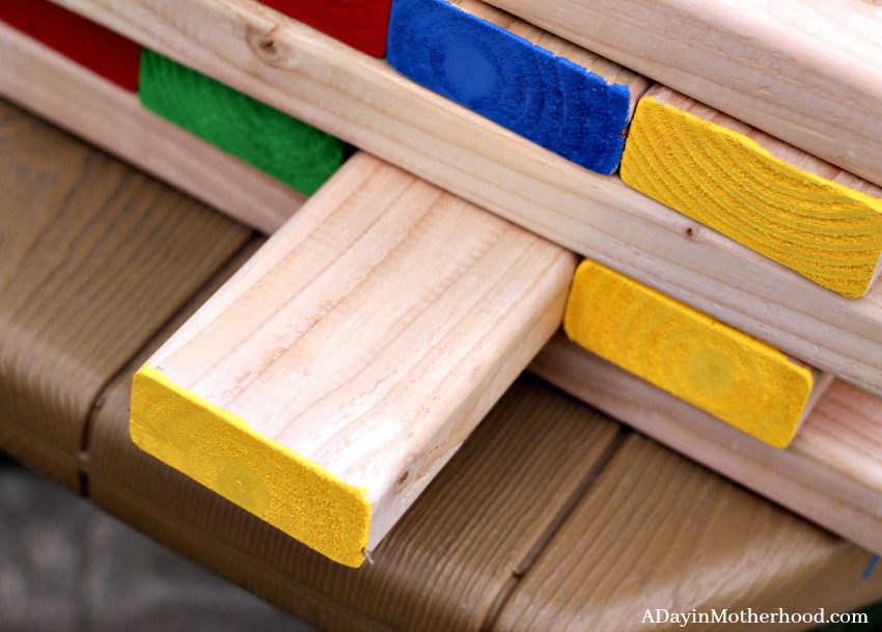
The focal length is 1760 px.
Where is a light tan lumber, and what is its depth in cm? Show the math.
Position in the image: (352, 356)
Edge pixels: (193, 477), (520, 228)
Size in the image = sqrt((520 - 193)^2 + (477 - 228)^2) = 411 px
Actual size ≈ 13.0 cm
Depth = focal length * actual size / size in the image = 1760 * 13.0 / 411 = 55.7 cm
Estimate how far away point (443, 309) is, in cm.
57.7
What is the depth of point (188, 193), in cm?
70.7
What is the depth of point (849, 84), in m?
0.520
